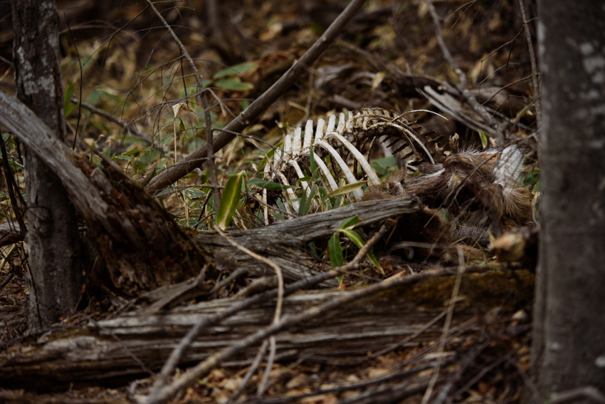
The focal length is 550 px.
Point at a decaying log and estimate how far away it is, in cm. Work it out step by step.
Position in the image: (299, 235)
Opposite edges: (207, 250), (418, 205)
Size in the image = sqrt((418 - 207)**2 + (250 - 205)**2) = 216 px
Physical size ~ 74.9 cm
Depth = focal length * physical size / size in the image = 550 * 74.9 / 216 = 190.7 cm
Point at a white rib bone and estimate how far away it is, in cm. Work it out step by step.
Position in the image: (342, 165)
Opposite edges: (323, 140), (361, 196)
Size in the image = sqrt((361 - 323)**2 + (196 - 140)**2) = 68 px
Physical size ~ 26.9 cm
Depth = focal length * physical size / size in the image = 550 * 26.9 / 68 = 217.6 cm
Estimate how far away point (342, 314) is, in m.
1.59
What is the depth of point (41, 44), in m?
1.74
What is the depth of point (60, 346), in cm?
162.9
